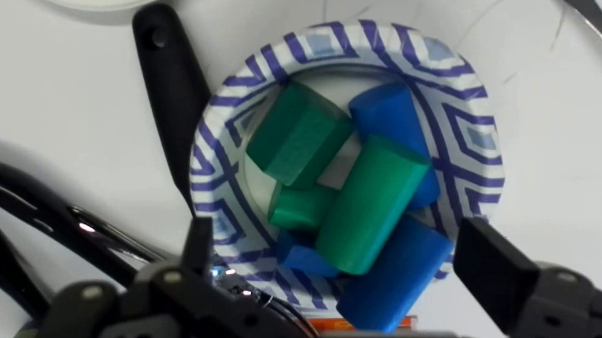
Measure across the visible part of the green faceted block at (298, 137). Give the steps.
Physical span: about 3.9 cm
Endpoints: (266, 116), (332, 160)
Apparent span = sqrt((332 - 266)^2 + (160 - 116)^2) = 79 px
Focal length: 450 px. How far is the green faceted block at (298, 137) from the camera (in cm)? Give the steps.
Depth = focal length * physical span / apparent span = 450 * 3.9 / 79 = 22.2 cm
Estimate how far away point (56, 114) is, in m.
0.270
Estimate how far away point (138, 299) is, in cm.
11.4
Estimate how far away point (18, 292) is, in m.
0.301
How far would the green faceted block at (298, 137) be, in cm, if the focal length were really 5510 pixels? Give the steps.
Depth = focal length * physical span / apparent span = 5510 * 3.9 / 79 = 272.0 cm
